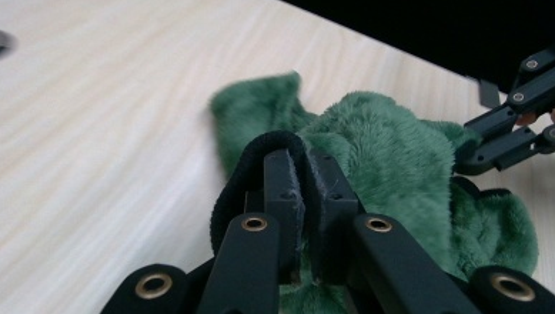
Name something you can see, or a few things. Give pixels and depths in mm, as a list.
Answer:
- garment (387,149): 125 mm

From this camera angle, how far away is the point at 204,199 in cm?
20.6

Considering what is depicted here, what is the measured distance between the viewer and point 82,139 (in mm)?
213

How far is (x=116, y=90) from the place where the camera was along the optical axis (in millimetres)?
245

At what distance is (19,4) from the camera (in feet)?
0.925

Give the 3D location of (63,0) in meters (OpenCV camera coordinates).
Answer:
(-0.214, -0.156, 0.299)

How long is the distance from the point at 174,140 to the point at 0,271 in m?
0.123

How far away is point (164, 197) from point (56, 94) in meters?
0.125

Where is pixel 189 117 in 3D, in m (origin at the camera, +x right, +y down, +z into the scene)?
(-0.071, -0.031, 0.244)

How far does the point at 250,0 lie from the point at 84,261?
0.328 metres

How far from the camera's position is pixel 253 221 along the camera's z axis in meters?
0.073

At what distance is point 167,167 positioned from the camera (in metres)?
0.214

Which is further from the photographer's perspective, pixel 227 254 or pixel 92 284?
pixel 92 284

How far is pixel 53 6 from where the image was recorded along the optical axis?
291 millimetres

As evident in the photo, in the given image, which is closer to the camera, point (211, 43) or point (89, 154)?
point (89, 154)

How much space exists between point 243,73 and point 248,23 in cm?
8.6

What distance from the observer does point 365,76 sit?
32.6 centimetres

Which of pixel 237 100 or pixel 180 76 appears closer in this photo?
pixel 237 100
